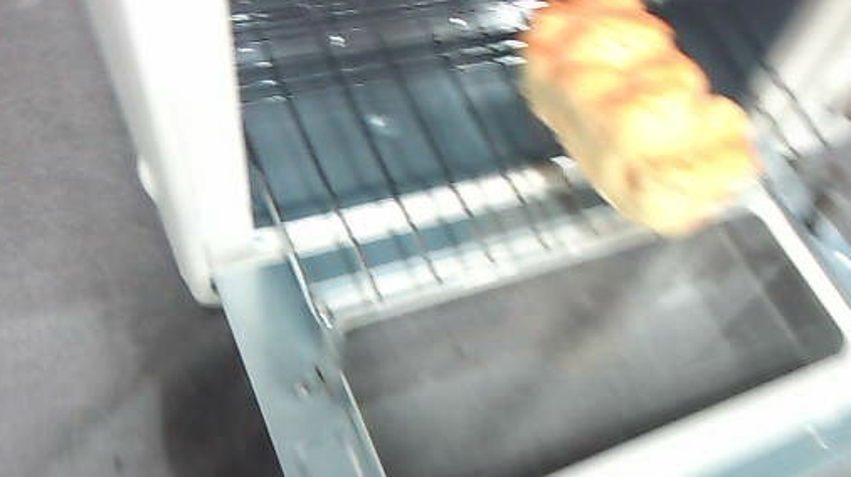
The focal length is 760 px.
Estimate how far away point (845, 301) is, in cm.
42.3
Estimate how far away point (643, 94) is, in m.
0.286
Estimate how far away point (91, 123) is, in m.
0.369
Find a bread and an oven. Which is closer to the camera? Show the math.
Bread: at (661, 145), depth ≈ 28.1 cm
Oven: at (459, 333), depth ≈ 35.9 cm
Comparison: 28.1 < 35.9
Closer to the camera: bread
